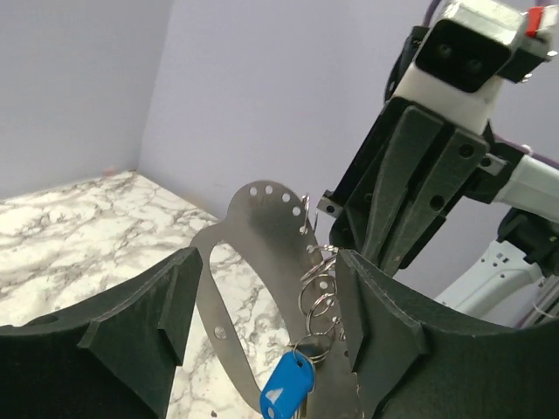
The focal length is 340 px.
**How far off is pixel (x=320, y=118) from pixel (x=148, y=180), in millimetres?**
505

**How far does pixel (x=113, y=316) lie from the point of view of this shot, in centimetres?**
7.7

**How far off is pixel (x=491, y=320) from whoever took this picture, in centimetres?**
75.3

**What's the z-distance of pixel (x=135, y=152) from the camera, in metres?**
0.958

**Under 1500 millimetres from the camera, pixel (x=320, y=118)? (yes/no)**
yes

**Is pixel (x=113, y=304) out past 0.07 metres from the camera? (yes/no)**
yes

